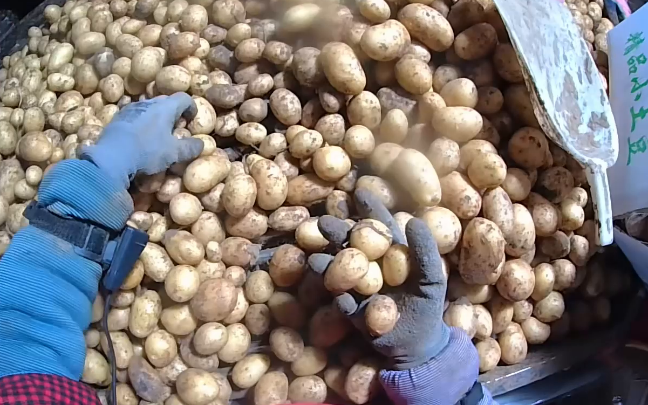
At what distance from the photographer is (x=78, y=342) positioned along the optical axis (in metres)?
0.208

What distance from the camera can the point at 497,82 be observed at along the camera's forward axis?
366 mm

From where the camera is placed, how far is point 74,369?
0.199m

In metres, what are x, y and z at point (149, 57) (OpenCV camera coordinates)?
(-0.226, -0.212, 0.382)

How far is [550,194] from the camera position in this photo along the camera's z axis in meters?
0.362

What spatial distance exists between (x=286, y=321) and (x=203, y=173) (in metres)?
0.206

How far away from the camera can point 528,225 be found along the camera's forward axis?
33.5 centimetres

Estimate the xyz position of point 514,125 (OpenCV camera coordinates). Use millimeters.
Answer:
(248, -106, 369)

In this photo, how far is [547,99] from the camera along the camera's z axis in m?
0.347

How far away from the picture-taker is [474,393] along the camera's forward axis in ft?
0.959

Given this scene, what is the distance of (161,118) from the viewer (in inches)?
12.20

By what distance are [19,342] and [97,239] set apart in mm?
119

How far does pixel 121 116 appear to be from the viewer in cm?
30.0

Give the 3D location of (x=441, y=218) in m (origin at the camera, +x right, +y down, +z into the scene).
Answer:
(0.121, 0.013, 0.326)

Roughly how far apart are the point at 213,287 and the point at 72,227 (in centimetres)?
17.8

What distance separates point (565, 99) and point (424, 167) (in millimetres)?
255
